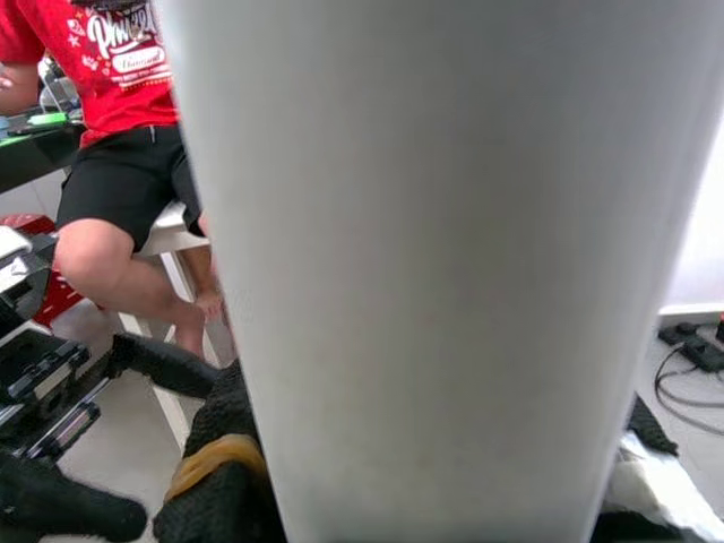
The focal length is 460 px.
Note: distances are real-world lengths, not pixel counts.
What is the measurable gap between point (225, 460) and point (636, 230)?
5.8 centimetres

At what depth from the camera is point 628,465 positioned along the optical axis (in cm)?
6.2

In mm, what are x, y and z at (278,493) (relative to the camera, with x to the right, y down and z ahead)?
(-11, 31, 62)

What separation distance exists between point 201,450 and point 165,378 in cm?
19.7

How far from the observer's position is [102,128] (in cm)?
89.4

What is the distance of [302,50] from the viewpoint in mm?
39

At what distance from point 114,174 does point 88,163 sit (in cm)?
6.3

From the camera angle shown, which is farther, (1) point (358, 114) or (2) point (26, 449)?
(2) point (26, 449)

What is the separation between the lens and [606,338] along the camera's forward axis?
5.0 cm

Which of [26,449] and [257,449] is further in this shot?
[26,449]

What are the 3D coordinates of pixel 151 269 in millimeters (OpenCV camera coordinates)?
(-402, 9, 874)

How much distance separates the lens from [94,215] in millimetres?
835

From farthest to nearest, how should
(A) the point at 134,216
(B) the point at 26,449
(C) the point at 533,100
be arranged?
(A) the point at 134,216 → (B) the point at 26,449 → (C) the point at 533,100

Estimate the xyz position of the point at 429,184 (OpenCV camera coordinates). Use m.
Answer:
(0.006, -0.007, 0.042)

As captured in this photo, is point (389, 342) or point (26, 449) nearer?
point (389, 342)

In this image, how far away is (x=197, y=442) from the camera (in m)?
0.06

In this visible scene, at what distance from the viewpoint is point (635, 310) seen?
0.05 meters

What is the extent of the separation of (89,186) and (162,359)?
766 mm

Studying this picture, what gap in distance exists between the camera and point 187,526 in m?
0.06

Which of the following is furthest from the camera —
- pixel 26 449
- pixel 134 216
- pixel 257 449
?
pixel 134 216

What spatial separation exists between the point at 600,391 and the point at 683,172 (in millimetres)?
25

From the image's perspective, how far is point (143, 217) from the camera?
2.816 ft
